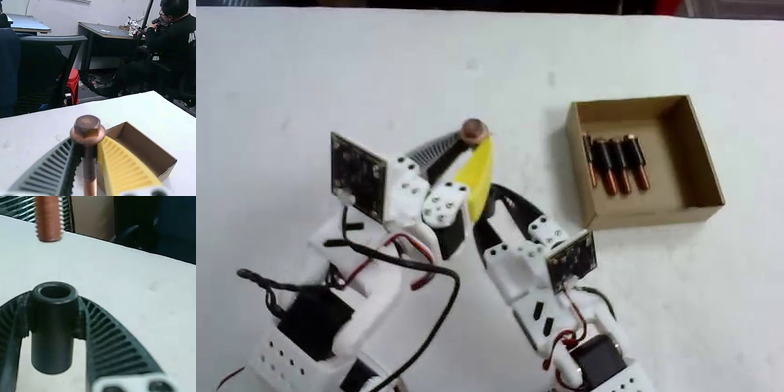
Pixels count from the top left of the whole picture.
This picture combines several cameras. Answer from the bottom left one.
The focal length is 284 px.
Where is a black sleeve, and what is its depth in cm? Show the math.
Position in the image: (53, 330)
Edge pixels: (48, 374), (58, 282)
Apparent span = √((58 - 48)² + (374 - 282)²) = 93 px
Physical span ≈ 4.2 cm
Distance from the camera = focal length · physical span / apparent span = 284 · 4.2 / 93 = 12.8 cm
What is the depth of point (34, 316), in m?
0.12
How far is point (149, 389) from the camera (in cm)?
7.6
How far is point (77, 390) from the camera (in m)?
0.25
